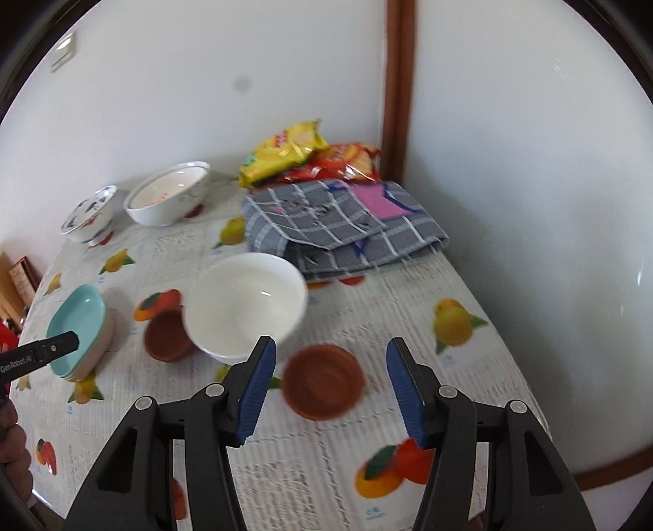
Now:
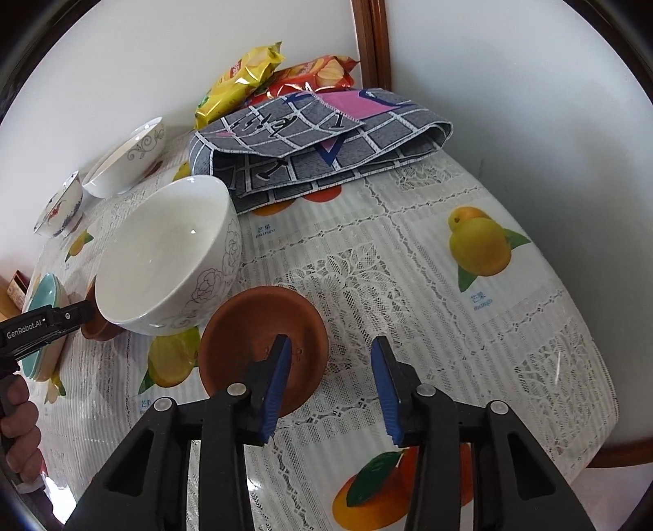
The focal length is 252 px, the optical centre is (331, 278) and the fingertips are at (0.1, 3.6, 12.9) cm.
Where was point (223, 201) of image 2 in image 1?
[300, 284]
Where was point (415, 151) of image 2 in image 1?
[419, 254]
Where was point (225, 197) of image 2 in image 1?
[300, 282]
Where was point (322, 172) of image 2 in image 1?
[353, 263]
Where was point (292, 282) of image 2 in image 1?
[333, 341]
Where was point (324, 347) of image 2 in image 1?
[361, 380]
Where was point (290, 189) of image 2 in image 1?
[331, 273]
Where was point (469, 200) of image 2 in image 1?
[451, 293]
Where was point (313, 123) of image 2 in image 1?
[347, 217]
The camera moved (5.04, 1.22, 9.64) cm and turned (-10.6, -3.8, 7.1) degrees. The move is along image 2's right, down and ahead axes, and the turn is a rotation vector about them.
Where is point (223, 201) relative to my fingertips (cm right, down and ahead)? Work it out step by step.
In image 1: (300, 284)
Lens distortion: too large to triangulate
Depth ≈ 13.8 cm
Right of the camera ≈ -6.5 cm
Down from the camera ≈ -4.7 cm
Offset = (right, down, depth) − fingertips = (-6.5, -4.7, 13.8) − (0.1, 3.6, 12.9) = (-6.6, -8.3, 0.9) cm
Would closing now pinch that exact spot? no
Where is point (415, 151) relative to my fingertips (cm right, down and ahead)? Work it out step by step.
In image 1: (419, 254)
Lens distortion: too large to triangulate
Depth ≈ 20.1 cm
Right of the camera ≈ 7.7 cm
Down from the camera ≈ -11.7 cm
Offset = (right, down, depth) − fingertips = (7.7, -11.7, 20.1) − (0.1, 3.6, 12.9) = (7.6, -15.3, 7.2) cm
Would closing now pinch that exact spot? no
